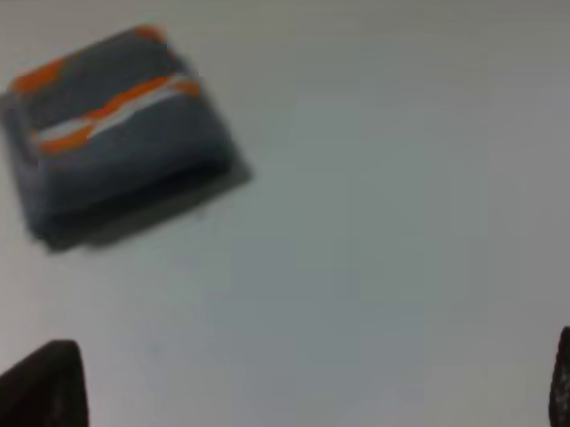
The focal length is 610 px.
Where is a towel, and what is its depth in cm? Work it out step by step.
Position in the image: (115, 135)
Opposite edges: (11, 162), (200, 88)
Apparent span = √((200 − 11)² + (162 − 88)²) = 203 px
Physical span ≈ 16.7 cm
Depth = focal length × physical span ÷ apparent span = 610 × 16.7 ÷ 203 = 50.2 cm
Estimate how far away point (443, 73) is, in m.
0.570
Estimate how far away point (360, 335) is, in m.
0.429
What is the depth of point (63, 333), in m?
0.438
